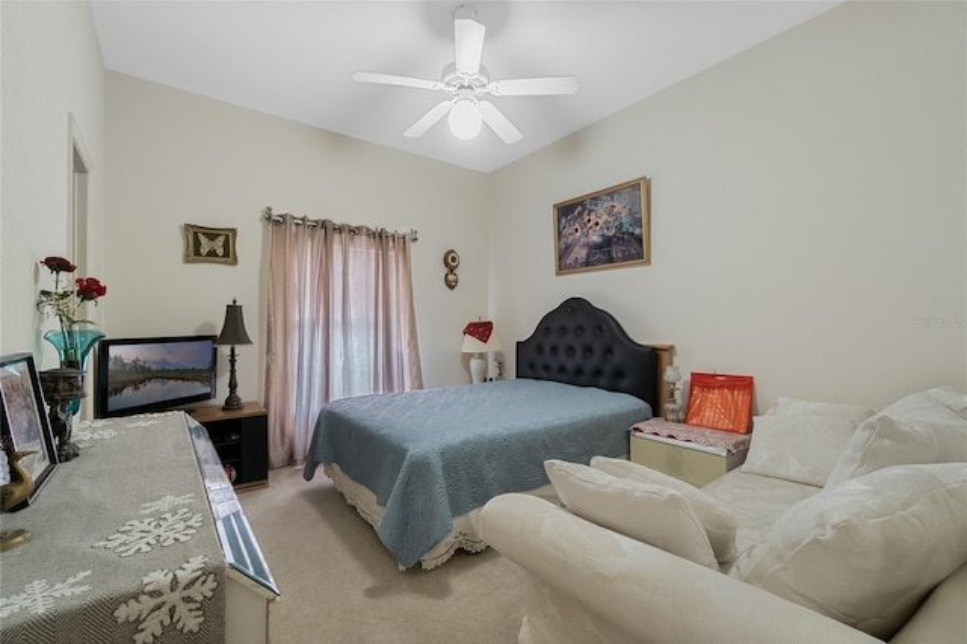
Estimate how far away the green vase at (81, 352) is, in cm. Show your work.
Edge pixels: (74, 326), (74, 415)
Actual span ≈ 29.5 cm
Span in the image = 415 − 326 = 89 px
Focal length ≈ 410 px
Depth = focal length × actual span ÷ span in the image = 410 × 29.5 ÷ 89 = 135.9 cm
